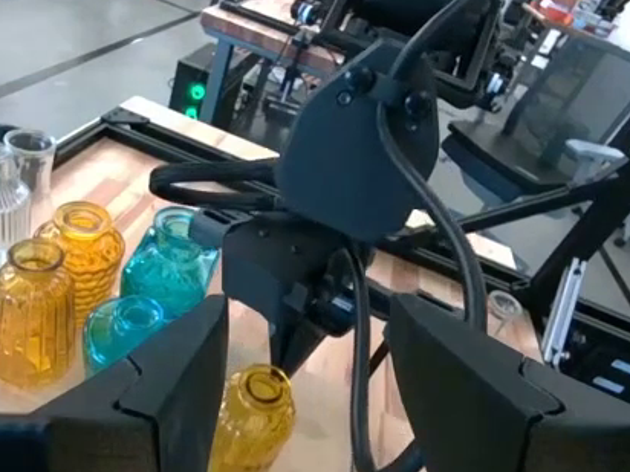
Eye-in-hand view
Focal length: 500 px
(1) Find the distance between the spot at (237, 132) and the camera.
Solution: Roughly 249.1 cm from the viewpoint.
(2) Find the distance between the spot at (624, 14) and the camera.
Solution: Roughly 429.2 cm from the viewpoint.
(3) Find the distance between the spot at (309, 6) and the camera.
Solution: Roughly 170.7 cm from the viewpoint.
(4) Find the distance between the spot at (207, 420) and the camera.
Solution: Roughly 8.4 cm from the viewpoint.
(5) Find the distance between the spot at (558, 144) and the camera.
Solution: Roughly 254.2 cm from the viewpoint.
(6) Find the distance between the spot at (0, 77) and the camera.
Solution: Roughly 250.7 cm from the viewpoint.
